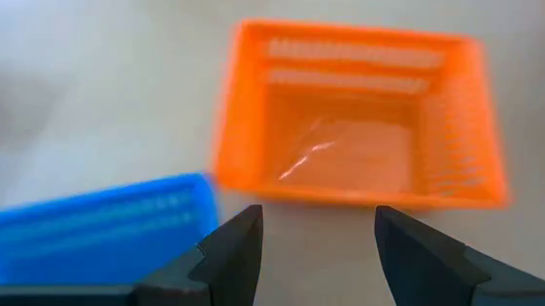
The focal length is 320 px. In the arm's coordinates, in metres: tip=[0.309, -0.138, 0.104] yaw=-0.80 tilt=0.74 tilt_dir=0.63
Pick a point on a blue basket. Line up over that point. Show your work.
Blue basket: pixel (98, 238)
Where the gripper would land: (287, 253)
Offset right in the picture ≈ -0.120 m
Offset up in the picture ≈ 0.009 m
Picture right, in the arm's axes = (cos(yaw), sin(yaw)) = (cos(-0.80), sin(-0.80)) = (0.697, -0.717)
Picture up, in the arm's axes = (-sin(yaw), cos(yaw)) = (0.717, 0.697)
Move = offset right * picture right + offset up * picture up = -0.120 * (0.697, -0.717) + 0.009 * (0.717, 0.697) = (-0.077, 0.092) m
Target = tip + move = (0.309, -0.138) + (-0.077, 0.092) = (0.232, -0.046) m
Length of the move = sqrt((-0.077)^2 + 0.092^2) = 0.120 m
Lined up before moving (within 0.02 m)? 0.120 >= 0.02, so no
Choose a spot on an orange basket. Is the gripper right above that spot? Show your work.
Orange basket: pixel (359, 127)
Where the gripper would land: (287, 253)
Offset right in the picture ≈ 0.055 m
Offset up in the picture ≈ 0.093 m
Picture right, in the arm's axes = (cos(yaw), sin(yaw)) = (cos(-0.80), sin(-0.80)) = (0.697, -0.717)
Picture up, in the arm's axes = (-sin(yaw), cos(yaw)) = (0.717, 0.697)
Move = offset right * picture right + offset up * picture up = 0.055 * (0.697, -0.717) + 0.093 * (0.717, 0.697) = (0.105, 0.025) m
Target = tip + move = (0.309, -0.138) + (0.105, 0.025) = (0.414, -0.113) m
Length of the move = sqrt(0.105^2 + 0.025^2) = 0.108 m
Lined up (within 0.02 m)? 0.108 >= 0.02, so no
